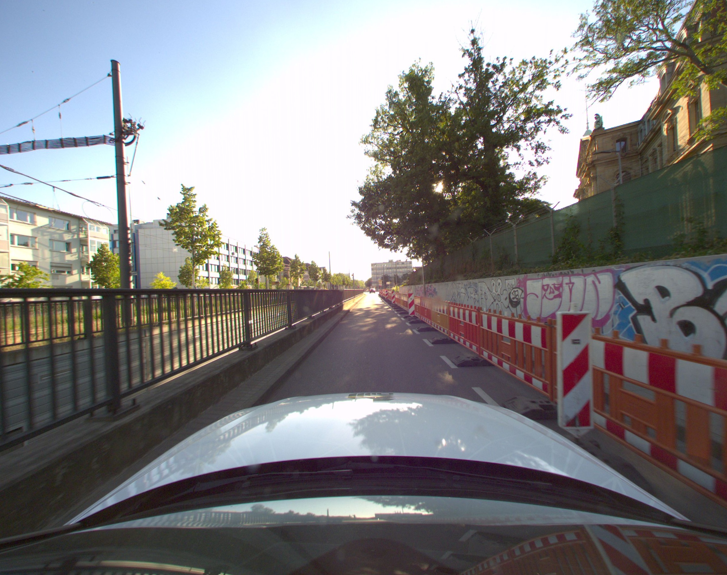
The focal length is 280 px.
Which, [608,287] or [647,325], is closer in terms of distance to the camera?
[647,325]

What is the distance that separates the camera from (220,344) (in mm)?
3894

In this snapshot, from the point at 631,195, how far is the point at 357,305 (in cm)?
2063

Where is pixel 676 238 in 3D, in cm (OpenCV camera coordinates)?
(650, -101, 569)

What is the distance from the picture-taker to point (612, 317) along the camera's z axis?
5.41 metres

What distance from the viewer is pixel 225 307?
4.15 m

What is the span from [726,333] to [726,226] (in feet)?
8.66

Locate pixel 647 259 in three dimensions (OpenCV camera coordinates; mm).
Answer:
(5725, -555, 5523)

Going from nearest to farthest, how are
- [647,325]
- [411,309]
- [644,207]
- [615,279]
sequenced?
[647,325] → [615,279] → [644,207] → [411,309]

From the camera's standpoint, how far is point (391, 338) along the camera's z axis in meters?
8.40

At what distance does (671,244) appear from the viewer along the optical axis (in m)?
5.77

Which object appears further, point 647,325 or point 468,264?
point 468,264

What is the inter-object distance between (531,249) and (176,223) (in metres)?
16.2

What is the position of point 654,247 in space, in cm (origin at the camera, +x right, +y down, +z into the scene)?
(649, -89, 612)

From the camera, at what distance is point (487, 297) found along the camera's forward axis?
11.4 metres

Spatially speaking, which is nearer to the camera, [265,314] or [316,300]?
[265,314]

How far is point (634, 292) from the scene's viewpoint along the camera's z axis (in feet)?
16.0

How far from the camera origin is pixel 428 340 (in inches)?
311

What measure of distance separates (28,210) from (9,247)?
19.4ft

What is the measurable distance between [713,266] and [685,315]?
0.80m

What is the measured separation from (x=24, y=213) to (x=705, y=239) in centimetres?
5648

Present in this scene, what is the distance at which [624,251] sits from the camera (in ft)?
22.5

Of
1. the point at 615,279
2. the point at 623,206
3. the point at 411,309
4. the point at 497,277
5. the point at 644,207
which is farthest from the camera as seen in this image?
the point at 411,309
